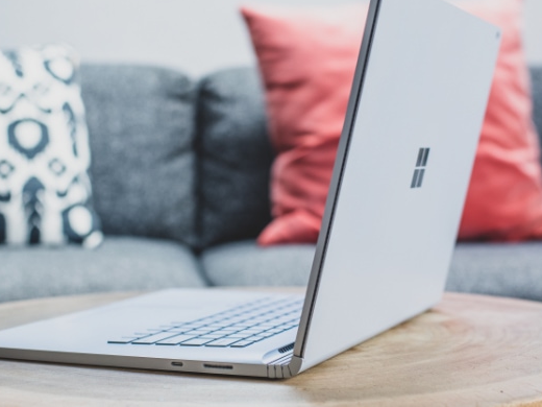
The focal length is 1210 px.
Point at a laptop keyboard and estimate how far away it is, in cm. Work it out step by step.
Pixel: (226, 326)
Opposite edges: (109, 342), (299, 313)
Size in pixels = √((299 − 109)² + (342 − 313)²) = 192 px
Physical size ≈ 14.3 cm
Depth = focal length × physical size / size in pixels = 1210 × 14.3 / 192 = 90.1 cm
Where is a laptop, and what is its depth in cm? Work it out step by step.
Pixel: (354, 234)
Opposite edges: (129, 367), (496, 54)
Size in pixels = √((496 − 129)² + (367 − 54)²) = 482 px
Physical size ≈ 34.4 cm
Depth = focal length × physical size / size in pixels = 1210 × 34.4 / 482 = 86.4 cm
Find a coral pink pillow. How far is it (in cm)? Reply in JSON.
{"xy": [323, 99], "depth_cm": 163.3}
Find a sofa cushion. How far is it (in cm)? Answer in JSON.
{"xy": [253, 150], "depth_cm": 179.8}
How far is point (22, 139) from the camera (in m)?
1.601
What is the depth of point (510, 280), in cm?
135.8
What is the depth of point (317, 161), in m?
1.624
